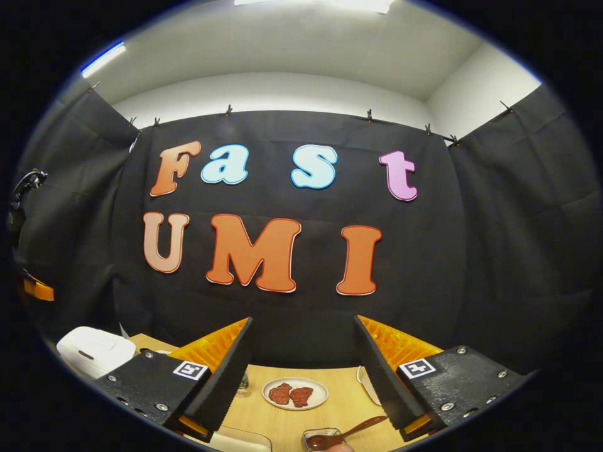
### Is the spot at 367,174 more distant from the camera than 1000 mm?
no

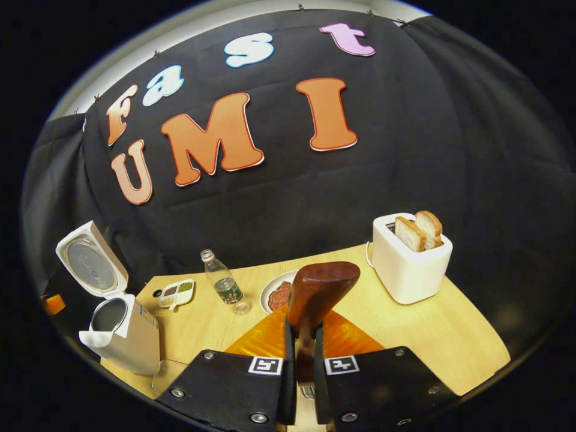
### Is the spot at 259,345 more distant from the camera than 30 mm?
yes

